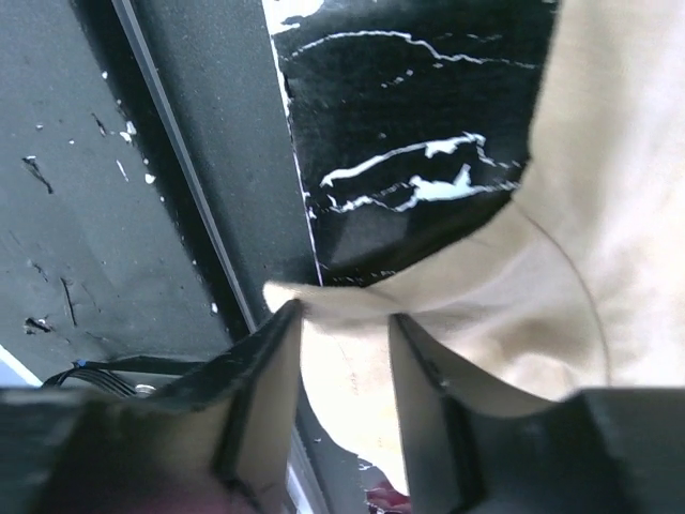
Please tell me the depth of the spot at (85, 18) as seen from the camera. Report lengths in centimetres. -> 9.7 cm
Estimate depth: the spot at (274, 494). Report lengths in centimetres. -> 9.5 cm
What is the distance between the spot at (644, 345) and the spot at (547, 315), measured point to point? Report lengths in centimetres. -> 3.2 cm
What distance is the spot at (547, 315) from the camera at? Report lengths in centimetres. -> 13.6 cm
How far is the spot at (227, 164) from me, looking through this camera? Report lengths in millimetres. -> 134 mm
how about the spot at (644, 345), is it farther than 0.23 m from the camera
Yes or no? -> no
